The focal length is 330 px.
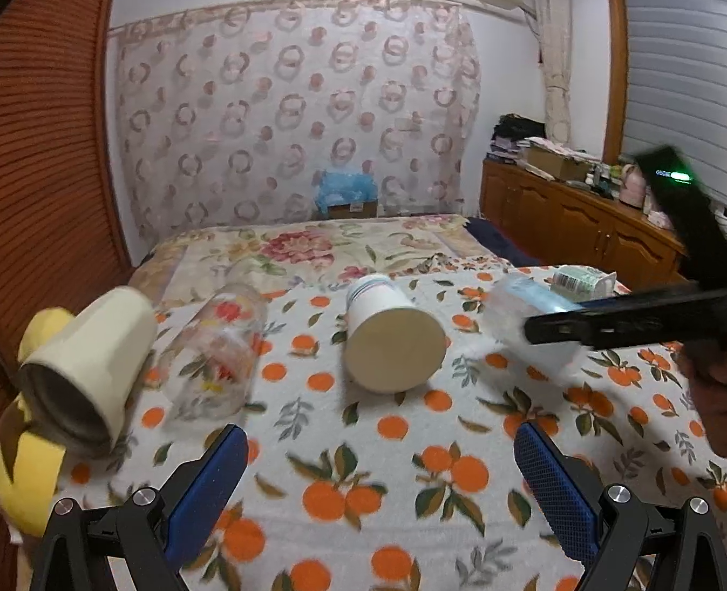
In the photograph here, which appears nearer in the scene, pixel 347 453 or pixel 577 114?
pixel 347 453

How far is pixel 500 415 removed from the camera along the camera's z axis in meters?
0.21

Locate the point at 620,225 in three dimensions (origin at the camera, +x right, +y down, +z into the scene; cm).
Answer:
(112.4, -34.8, 112.4)

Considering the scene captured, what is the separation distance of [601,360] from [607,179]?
1830mm

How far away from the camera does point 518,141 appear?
183.3 cm

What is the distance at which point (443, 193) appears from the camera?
214.4 centimetres

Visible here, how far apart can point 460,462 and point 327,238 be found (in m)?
1.15

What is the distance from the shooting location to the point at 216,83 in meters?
1.54

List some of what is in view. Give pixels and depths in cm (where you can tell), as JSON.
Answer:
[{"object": "cream mug", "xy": [86, 364]}, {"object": "orange-print cloth", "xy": [383, 505], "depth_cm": 15.8}, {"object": "clear printed glass", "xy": [221, 354]}, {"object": "wooden cabinet", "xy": [572, 224], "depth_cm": 142.1}]

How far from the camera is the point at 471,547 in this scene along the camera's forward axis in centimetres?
13.1

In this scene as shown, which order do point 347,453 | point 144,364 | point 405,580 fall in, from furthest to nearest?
point 144,364
point 347,453
point 405,580

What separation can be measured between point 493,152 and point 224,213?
6.062 ft

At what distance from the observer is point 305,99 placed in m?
1.74

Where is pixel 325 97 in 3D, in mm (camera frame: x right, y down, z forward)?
(-243, -1212, 1761)

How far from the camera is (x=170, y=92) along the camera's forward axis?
147.4 cm

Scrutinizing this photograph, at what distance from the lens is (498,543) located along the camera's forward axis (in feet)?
0.43

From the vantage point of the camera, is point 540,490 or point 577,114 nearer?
point 540,490

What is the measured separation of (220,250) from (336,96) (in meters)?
1.26
